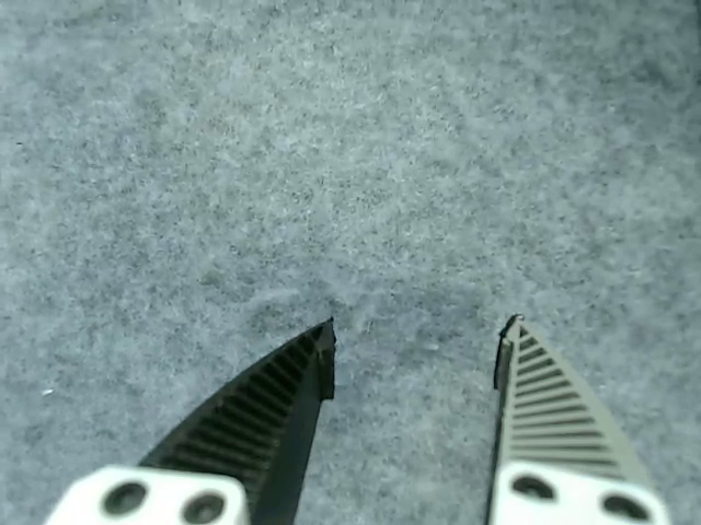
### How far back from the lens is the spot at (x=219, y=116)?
15.1cm

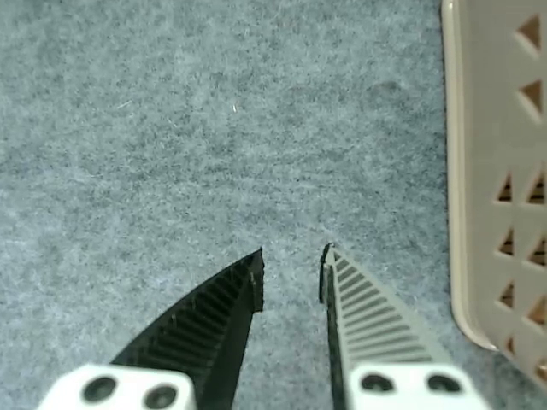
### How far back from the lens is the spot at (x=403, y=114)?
15.2cm

